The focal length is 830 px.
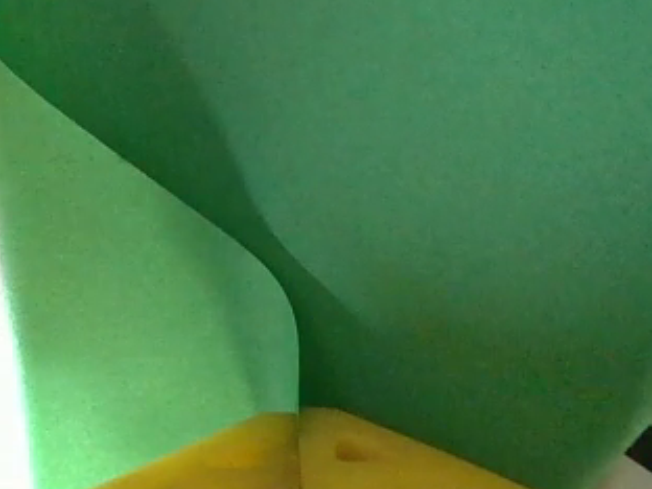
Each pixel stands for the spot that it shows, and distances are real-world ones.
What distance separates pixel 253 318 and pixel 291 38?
3.3cm

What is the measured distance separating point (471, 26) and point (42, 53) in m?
0.065

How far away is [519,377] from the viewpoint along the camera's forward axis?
8.4 cm

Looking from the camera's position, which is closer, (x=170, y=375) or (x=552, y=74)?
(x=552, y=74)

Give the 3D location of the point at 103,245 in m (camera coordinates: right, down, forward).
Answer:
(-0.030, 0.000, 0.112)

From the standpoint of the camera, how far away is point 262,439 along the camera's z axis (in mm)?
84

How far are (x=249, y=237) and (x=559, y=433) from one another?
0.041m

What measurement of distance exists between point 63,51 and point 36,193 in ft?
0.070

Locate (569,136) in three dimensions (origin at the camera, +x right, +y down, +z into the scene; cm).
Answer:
(2.3, -1.0, 7.9)

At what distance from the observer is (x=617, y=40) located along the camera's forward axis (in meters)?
0.076

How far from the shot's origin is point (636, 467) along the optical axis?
0.081 m

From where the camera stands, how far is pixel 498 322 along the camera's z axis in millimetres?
85

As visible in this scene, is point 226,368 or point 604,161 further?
point 226,368

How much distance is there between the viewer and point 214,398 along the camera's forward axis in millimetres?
104

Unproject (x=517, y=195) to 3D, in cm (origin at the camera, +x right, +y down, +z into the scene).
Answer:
(1.9, -0.5, 8.2)

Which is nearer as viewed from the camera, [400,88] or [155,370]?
[400,88]

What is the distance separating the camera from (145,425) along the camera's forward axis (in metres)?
0.111

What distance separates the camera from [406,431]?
0.300ft

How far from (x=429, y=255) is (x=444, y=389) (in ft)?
0.046

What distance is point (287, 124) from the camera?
96mm

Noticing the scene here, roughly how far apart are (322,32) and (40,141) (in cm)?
4.9
